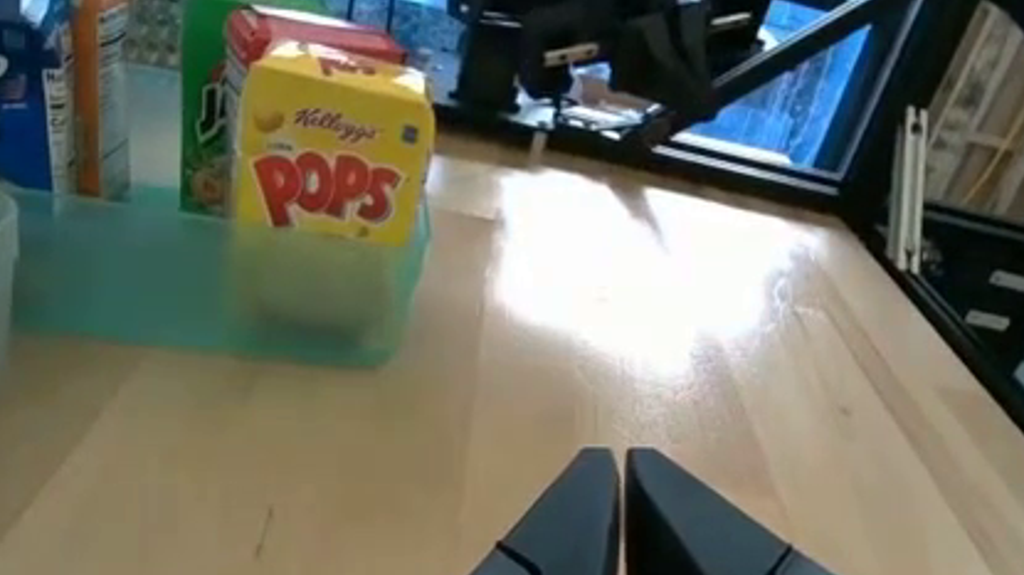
To fit around the yellow carton at [331, 112], the fingers should spread 3.0 inches.
The estimated depth of the yellow carton at [331, 112] from the camera is 12.5 inches.
